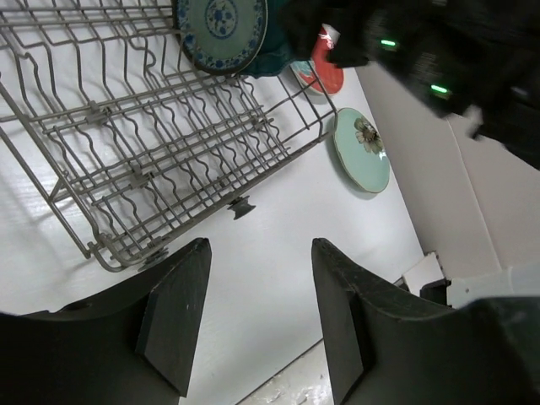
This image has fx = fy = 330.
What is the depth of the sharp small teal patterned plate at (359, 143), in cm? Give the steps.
Physical size ≈ 19.4 cm
Opposite edges: (346, 108), (374, 192)
Size in pixels = √((374 − 346)² + (192 − 108)²) = 89 px
Depth = focal length × physical size ÷ size in pixels = 330 × 19.4 ÷ 89 = 71.9 cm
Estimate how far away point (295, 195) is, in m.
0.56
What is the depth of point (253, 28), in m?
0.44
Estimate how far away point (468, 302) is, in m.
0.48
